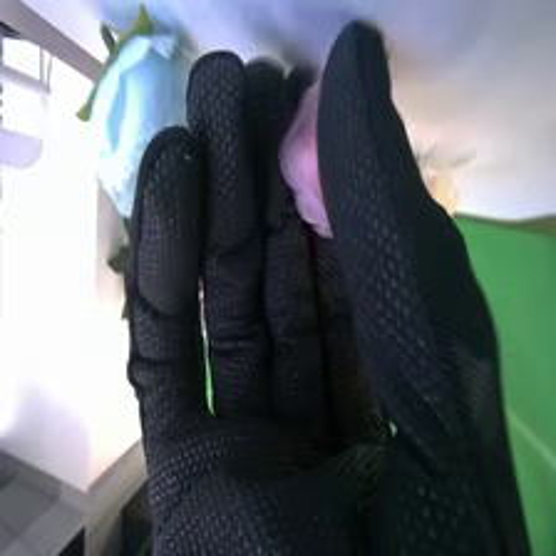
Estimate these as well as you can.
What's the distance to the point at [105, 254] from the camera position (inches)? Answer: Somewhere near 99.7 inches.
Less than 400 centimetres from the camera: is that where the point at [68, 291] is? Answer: Yes.
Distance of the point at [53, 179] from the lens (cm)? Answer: Looks like 249.3 centimetres.
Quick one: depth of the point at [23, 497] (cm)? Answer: Roughly 264.6 centimetres.
